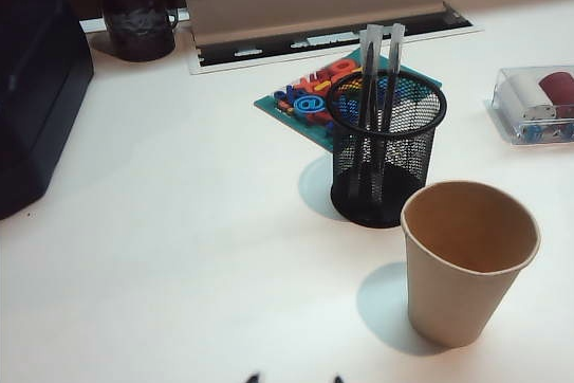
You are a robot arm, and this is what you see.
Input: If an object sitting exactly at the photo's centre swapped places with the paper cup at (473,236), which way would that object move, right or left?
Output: right
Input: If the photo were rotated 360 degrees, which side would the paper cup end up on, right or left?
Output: right
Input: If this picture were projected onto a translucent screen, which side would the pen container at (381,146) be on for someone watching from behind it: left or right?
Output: left
